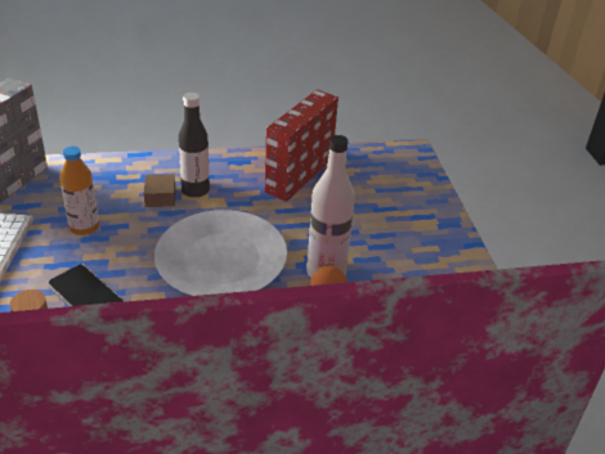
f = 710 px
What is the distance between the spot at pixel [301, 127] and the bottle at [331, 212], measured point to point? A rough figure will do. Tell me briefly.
1 ft
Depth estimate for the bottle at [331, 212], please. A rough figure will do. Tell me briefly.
It's about 4 ft away.
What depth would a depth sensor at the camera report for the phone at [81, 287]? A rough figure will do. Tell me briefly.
Somewhere near 4 ft.
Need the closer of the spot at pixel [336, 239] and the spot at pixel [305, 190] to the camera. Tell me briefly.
The nearer one is the spot at pixel [336, 239].
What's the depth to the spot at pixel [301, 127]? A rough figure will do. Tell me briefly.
About 5 ft.
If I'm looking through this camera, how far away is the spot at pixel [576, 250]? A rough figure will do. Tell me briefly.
It's about 9 ft away.
